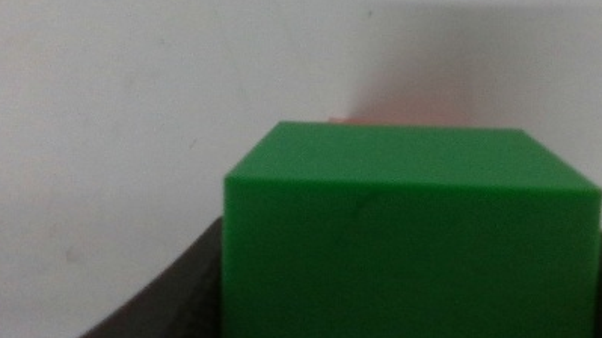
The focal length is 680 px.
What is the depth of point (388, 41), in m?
0.254
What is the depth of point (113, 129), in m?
0.257
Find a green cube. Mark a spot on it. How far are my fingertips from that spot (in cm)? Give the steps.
Where the fingertips would meet: pixel (389, 282), depth ≈ 11.9 cm
Green cube: pixel (412, 237), depth ≈ 10.3 cm
Forward = object depth − fingertip depth = 10.3 − 11.9 = -1.6 cm
Right of the fingertips ≈ 0.2 cm
Down from the fingertips ≈ -1.1 cm
Distance = √(forward² + right² + down²) = √((-1.6)² + 0.2² + (-1.1)²) = 2.0 cm
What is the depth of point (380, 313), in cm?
10.2
